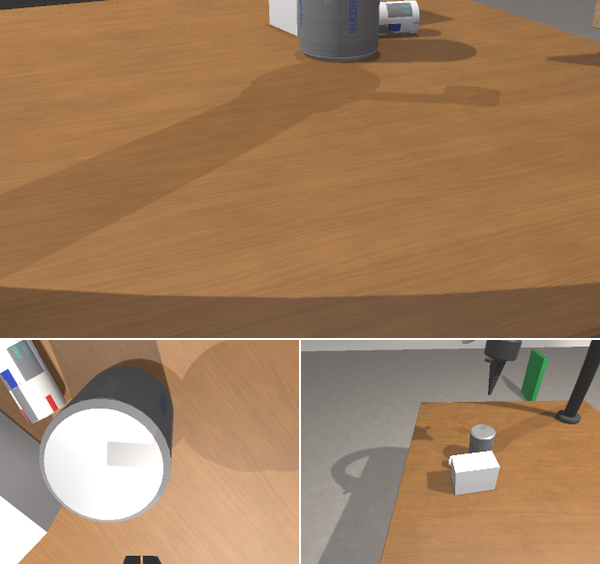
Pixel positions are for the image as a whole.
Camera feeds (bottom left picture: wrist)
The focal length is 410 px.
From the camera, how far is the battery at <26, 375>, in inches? 11.4 inches
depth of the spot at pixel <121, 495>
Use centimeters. 23.0 centimeters
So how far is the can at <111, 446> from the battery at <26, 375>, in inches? 4.3 inches
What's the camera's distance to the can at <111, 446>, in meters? 0.220 meters
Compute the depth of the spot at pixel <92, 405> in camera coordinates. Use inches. 8.4 inches
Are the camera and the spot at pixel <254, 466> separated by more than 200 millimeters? Yes
